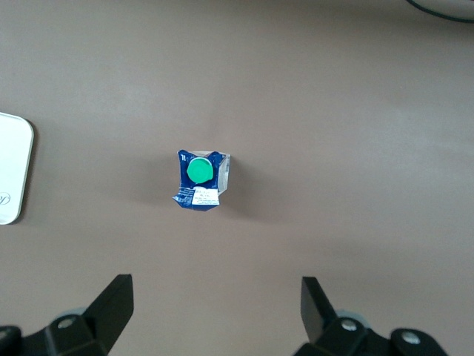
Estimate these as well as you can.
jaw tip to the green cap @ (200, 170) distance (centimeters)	22.8
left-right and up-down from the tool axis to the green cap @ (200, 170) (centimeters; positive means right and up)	-3.8, 4.5
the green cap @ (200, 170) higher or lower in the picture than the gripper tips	higher
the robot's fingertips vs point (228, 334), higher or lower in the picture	higher
